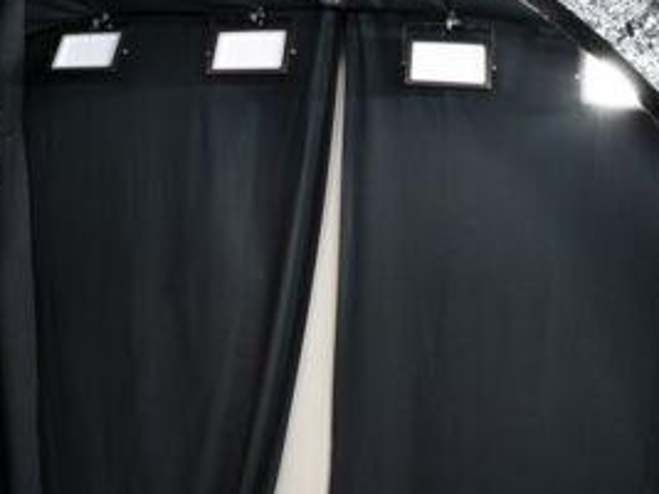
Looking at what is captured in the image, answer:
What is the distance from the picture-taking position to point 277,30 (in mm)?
3266

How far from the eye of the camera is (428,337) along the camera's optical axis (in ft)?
10.9

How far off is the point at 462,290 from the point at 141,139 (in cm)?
125

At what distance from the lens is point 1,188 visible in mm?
3344

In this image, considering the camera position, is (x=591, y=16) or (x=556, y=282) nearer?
(x=591, y=16)

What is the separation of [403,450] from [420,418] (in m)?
0.13

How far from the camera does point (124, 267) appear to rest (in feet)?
11.4

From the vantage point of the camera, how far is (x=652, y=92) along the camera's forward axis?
68.8 inches

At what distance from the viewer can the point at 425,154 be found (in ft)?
10.8

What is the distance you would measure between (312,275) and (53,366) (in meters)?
1.08

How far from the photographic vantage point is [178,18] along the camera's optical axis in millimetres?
3395

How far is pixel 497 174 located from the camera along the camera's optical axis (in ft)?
10.6

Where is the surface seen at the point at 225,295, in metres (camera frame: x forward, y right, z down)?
(3.39, -0.37, 0.17)

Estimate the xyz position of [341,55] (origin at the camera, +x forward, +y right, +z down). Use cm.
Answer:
(336, 3, -64)

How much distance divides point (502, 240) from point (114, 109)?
4.71 feet

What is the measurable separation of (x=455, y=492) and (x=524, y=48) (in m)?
1.47

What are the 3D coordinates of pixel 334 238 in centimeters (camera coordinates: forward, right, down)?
(341, 1, -3)

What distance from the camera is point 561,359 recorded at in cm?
324

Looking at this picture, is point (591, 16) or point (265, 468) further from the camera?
point (265, 468)

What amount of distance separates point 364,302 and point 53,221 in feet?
4.01
